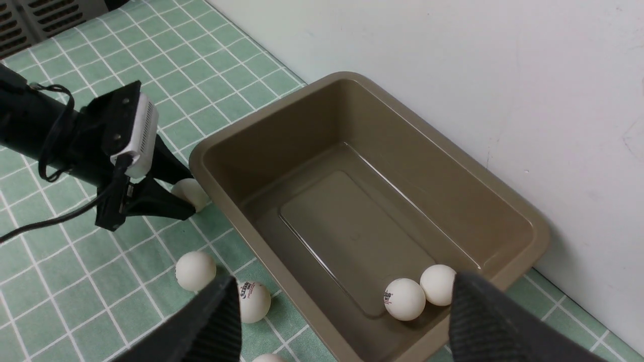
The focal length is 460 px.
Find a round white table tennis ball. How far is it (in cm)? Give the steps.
Position in the image: (403, 298)
Opposite edges: (389, 284), (419, 314)
Size in pixels = sqrt((419 - 389)^2 + (314 - 284)^2) = 42 px
Actual size: about 3.9 cm
Distance = focal length * actual size / size in pixels = 460 * 3.9 / 42 = 42.7 cm
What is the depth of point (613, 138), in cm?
34.1
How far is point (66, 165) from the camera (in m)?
0.396
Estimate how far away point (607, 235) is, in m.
0.395
